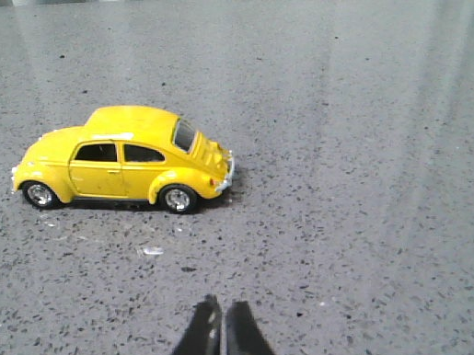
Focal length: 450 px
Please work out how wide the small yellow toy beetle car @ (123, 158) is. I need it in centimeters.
4.9 centimeters
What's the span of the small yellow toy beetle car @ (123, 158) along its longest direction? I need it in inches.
4.2 inches
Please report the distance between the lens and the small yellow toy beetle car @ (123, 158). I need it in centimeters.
21.1 centimeters
